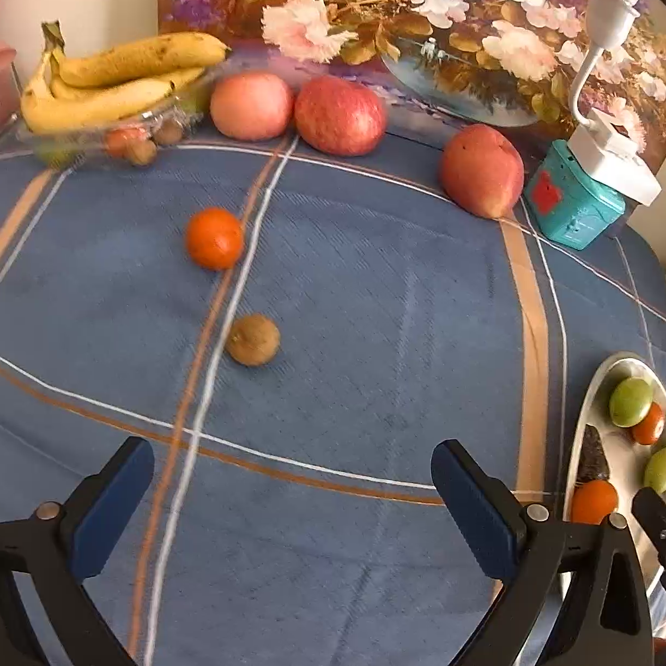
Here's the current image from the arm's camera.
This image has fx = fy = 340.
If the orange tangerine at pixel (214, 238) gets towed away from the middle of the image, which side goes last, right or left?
right
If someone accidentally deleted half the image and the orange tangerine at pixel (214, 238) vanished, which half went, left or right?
left
